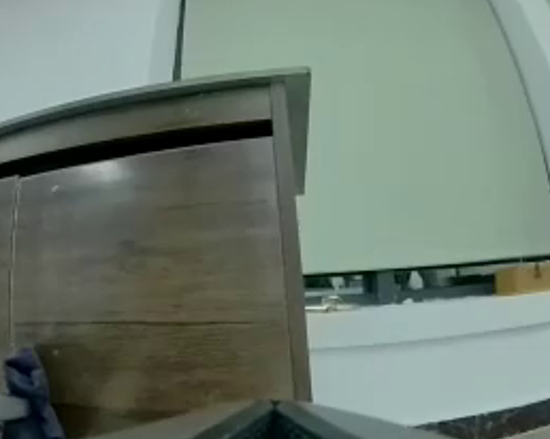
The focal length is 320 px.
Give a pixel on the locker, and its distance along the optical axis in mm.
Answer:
(146, 265), 339 mm

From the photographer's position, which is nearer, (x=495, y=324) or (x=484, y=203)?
(x=495, y=324)

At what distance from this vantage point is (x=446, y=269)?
104.5 cm

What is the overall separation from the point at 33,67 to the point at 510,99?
6.661ft

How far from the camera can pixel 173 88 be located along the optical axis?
15.04 inches

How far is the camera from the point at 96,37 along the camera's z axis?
114.7 cm

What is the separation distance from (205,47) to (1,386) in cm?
134.3

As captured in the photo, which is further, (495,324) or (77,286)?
(495,324)

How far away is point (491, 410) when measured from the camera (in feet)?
2.368

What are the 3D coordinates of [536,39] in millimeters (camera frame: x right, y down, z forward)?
(1091, -783, 1039)

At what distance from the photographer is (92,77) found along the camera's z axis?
43.01 inches

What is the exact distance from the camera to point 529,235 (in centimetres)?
100.0

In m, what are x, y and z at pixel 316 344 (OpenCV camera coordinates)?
(0.112, 0.335, 0.817)

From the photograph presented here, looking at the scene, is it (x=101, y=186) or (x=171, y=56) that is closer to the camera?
(x=101, y=186)

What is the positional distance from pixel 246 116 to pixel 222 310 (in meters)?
0.224

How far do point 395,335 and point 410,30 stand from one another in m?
1.242

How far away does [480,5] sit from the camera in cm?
126.5

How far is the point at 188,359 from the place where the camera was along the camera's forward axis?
0.310 metres
